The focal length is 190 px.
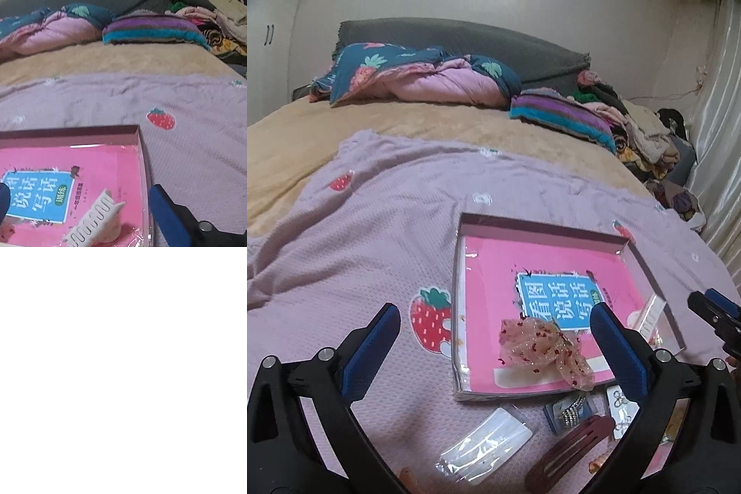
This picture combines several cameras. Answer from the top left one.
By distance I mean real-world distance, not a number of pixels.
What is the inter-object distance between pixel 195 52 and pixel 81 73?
1.906 ft

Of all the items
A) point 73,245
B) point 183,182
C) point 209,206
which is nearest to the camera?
point 73,245

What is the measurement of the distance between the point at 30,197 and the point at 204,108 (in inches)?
14.90

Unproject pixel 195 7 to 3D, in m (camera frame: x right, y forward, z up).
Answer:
(0.647, 1.284, 0.941)

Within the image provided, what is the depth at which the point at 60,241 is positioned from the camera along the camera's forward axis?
0.583 ft

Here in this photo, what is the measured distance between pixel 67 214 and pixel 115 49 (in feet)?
2.79

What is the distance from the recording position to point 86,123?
36.8 centimetres

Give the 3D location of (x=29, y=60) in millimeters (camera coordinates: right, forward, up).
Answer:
(-524, 970, 381)

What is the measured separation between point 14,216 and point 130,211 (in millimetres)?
152

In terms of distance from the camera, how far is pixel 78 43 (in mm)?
1149

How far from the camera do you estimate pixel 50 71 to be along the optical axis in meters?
0.71

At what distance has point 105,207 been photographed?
18.1cm

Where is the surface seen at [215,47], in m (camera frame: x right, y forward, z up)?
(0.746, 1.289, 0.586)

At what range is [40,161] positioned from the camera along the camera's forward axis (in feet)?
0.95

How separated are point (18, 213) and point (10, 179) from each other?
7.2 cm

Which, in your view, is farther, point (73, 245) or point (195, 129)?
point (195, 129)

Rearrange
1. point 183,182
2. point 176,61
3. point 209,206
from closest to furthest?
point 209,206
point 183,182
point 176,61

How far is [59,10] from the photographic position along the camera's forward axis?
43.91 inches

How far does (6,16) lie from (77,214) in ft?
7.26

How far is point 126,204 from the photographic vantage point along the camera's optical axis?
22.4cm

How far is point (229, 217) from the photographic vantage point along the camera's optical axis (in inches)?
7.58

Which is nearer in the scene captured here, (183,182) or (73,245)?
(73,245)

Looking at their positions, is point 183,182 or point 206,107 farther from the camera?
point 206,107
